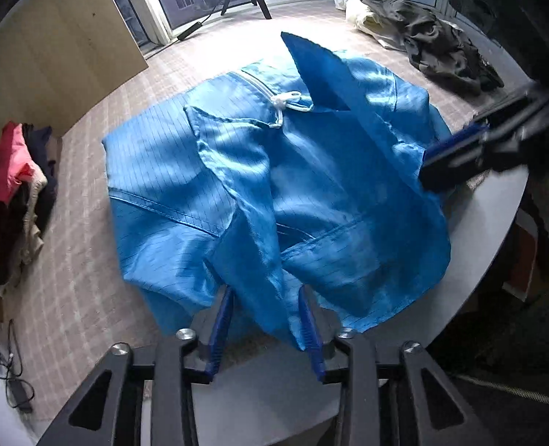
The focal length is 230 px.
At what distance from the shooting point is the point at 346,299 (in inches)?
4.81

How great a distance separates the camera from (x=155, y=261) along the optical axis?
0.438 ft

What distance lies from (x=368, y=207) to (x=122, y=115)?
38.3cm

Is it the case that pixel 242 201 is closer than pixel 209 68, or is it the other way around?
pixel 242 201

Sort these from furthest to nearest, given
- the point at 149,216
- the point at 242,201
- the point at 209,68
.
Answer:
the point at 209,68 → the point at 149,216 → the point at 242,201

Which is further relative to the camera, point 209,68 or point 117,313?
point 209,68

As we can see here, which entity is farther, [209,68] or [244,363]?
[209,68]

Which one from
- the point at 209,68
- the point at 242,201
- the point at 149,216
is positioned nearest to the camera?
the point at 242,201

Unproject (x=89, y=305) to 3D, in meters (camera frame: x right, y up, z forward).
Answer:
(-0.199, -0.088, 0.170)

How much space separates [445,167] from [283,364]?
16.1 cm

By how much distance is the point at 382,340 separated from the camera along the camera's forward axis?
139mm

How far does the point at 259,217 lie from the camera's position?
11.4 centimetres

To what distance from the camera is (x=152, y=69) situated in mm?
339

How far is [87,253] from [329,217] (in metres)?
0.256

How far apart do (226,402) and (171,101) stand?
27.9cm

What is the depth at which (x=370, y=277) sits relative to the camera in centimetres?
12.4

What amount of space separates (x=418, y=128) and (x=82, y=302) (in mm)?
377

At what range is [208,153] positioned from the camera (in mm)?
126

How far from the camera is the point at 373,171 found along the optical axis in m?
0.142

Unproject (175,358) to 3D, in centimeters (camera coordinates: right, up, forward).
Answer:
(-3.2, -4.3, 5.8)

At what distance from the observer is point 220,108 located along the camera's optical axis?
0.171 meters

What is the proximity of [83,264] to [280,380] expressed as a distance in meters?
0.241

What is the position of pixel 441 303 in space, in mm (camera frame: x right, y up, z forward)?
(140, -65, 141)
